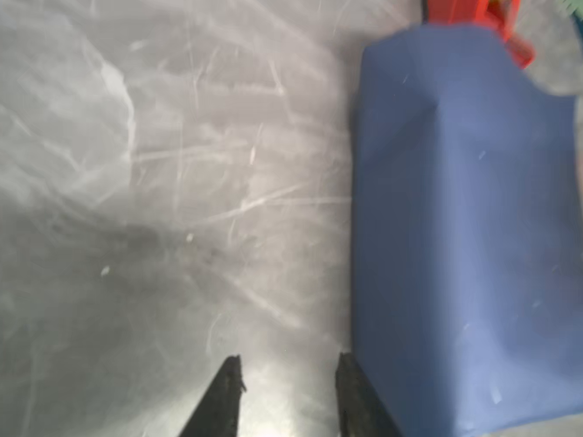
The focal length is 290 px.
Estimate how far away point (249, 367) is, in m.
0.155
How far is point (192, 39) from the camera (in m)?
0.184
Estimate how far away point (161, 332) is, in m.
0.141
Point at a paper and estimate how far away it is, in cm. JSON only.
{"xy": [470, 235], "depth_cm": 13.4}
